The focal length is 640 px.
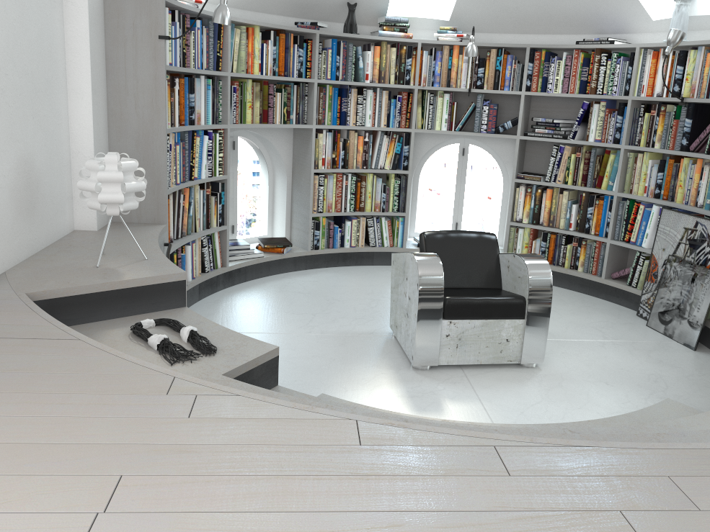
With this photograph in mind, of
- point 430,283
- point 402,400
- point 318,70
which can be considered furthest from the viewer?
point 318,70

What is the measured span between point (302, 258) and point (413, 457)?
165 inches

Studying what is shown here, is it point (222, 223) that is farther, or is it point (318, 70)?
point (318, 70)

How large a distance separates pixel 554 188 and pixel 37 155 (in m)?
4.08

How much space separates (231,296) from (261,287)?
34cm

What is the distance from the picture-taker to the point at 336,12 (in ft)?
18.1

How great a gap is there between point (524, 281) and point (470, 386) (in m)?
0.72

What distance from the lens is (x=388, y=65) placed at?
559 cm

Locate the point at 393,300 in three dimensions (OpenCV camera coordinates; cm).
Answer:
(25, 23, 424)

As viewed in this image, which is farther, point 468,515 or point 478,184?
point 478,184

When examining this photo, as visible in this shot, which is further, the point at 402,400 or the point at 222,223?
the point at 222,223

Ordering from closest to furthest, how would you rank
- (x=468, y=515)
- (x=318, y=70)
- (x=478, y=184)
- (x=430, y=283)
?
(x=468, y=515) < (x=430, y=283) < (x=318, y=70) < (x=478, y=184)

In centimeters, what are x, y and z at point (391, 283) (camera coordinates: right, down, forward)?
(25, 12, 429)

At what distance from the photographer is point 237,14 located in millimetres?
5078

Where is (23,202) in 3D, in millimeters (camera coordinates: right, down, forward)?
(-1569, -300, 3024)

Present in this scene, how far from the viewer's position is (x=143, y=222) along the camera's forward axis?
4.01 metres

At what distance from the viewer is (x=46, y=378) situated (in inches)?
74.0

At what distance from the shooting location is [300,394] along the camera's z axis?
2.63 m

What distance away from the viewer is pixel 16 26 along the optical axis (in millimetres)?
2864

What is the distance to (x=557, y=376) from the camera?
3.78 meters

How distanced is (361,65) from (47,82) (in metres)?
2.89

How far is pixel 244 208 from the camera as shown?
2627 centimetres

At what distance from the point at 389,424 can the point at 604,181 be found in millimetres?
4195
